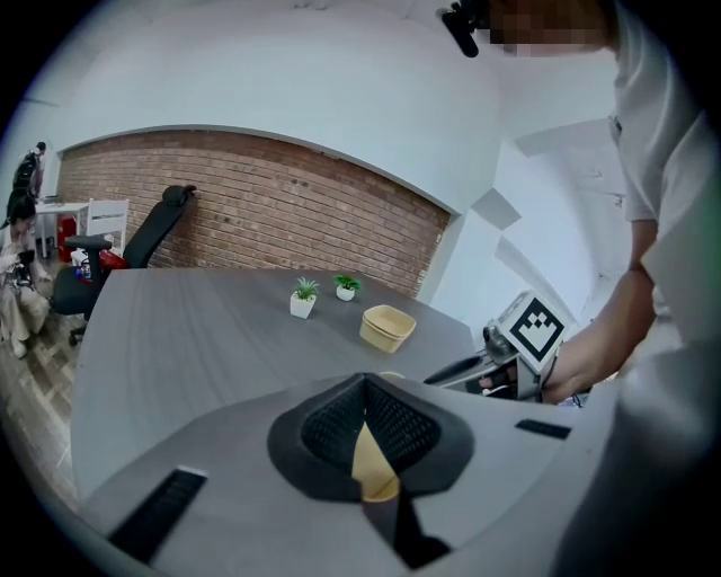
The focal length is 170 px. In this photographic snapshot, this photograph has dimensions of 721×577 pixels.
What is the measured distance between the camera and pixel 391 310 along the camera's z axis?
51.9 centimetres

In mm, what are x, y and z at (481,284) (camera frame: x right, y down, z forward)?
(1000, -24, 1230)

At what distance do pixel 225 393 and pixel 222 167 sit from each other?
4.486 ft

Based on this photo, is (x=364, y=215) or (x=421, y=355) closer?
(x=421, y=355)

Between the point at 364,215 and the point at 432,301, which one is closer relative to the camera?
the point at 364,215

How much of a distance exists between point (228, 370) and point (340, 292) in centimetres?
41.0

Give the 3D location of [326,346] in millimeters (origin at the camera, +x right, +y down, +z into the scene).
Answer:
(-70, 120, 329)

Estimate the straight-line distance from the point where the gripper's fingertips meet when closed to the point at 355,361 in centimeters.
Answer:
22.7

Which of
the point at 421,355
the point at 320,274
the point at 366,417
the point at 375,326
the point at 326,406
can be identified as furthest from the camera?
the point at 320,274

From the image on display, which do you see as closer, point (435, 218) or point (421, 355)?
point (421, 355)

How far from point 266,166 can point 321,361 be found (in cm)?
121.3

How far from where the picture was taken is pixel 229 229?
95.0cm

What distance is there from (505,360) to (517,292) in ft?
7.305

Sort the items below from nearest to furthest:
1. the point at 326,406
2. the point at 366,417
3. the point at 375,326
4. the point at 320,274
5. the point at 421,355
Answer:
the point at 326,406, the point at 366,417, the point at 375,326, the point at 421,355, the point at 320,274

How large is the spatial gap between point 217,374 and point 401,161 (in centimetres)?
123.5

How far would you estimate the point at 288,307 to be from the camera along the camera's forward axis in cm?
41.8

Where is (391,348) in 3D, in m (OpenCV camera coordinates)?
(0.070, 0.140, 0.370)

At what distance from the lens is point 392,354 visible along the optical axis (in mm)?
380

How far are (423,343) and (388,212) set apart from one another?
94.2 centimetres

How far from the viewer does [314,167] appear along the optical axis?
93.5cm

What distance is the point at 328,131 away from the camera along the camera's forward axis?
0.764m

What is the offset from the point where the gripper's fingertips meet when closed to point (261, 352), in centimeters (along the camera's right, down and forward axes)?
(-17.3, 5.5, 14.0)

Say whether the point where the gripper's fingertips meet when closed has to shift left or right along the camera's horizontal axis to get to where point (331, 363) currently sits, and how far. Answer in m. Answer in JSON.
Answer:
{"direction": "left", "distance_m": 0.060}

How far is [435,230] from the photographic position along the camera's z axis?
1.222 metres

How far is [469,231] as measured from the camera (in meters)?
1.059

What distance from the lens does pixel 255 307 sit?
35.7 cm

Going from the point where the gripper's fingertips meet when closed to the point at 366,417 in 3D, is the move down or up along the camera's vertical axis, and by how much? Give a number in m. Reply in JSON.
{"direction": "down", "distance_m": 0.032}
